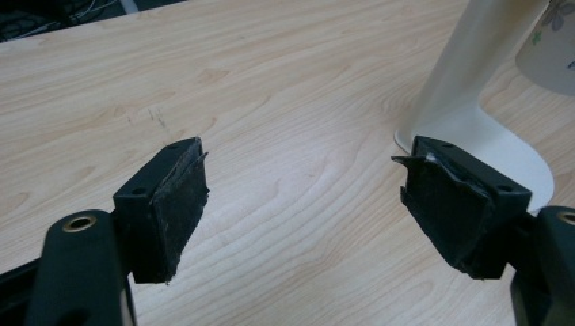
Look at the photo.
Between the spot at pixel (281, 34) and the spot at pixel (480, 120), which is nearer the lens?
The spot at pixel (480, 120)
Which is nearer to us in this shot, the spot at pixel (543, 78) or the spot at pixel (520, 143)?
The spot at pixel (543, 78)
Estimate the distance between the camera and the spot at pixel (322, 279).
0.211m
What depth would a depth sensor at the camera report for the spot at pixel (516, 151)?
0.277m
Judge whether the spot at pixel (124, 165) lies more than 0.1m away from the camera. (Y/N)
Y
